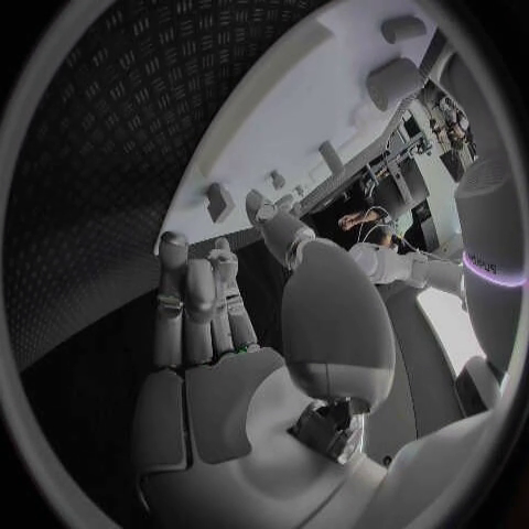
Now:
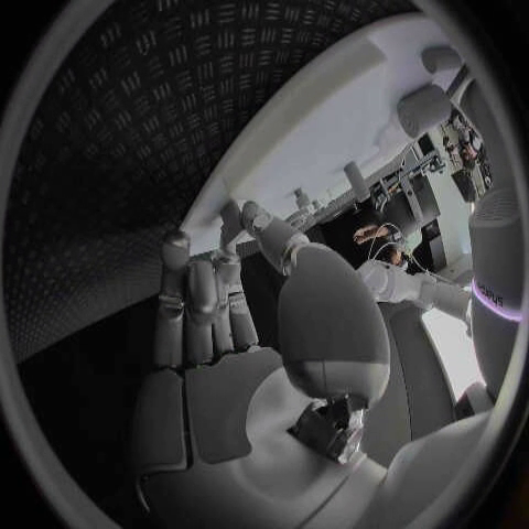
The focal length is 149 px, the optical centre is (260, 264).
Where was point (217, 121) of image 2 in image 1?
[189, 115]
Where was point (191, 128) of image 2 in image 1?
[167, 123]
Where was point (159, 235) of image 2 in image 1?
[146, 225]
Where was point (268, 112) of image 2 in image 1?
[232, 102]
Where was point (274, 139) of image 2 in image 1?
[239, 123]
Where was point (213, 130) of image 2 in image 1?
[186, 123]
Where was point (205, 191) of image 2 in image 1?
[184, 178]
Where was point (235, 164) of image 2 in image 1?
[208, 150]
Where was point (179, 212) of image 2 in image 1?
[163, 201]
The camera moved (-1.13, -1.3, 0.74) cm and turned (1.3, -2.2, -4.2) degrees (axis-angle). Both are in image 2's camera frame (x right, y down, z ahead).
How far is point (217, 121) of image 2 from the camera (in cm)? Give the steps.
Match in image 1: (189, 115)
Lens distortion: too large to triangulate
Depth by eye ≈ 5.6 cm
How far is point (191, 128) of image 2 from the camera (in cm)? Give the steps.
Match in image 1: (167, 123)
Lens distortion: too large to triangulate
Depth by eye ≈ 5.1 cm
